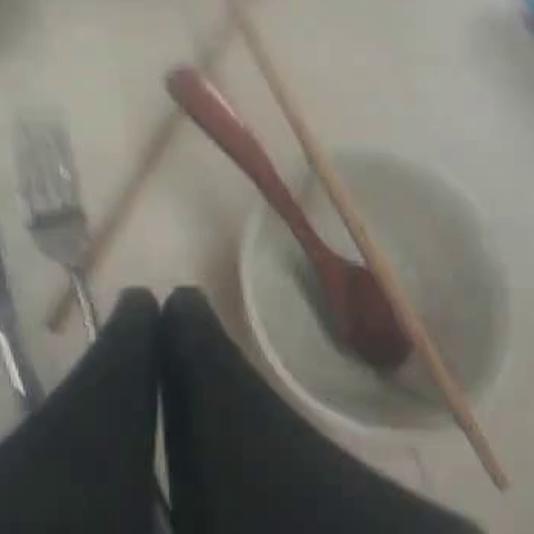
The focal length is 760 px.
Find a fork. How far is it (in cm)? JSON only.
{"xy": [48, 170], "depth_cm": 32.6}
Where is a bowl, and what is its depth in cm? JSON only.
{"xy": [423, 220], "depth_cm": 36.3}
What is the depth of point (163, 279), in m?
0.324
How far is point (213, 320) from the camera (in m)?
0.103
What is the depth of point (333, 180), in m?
0.372
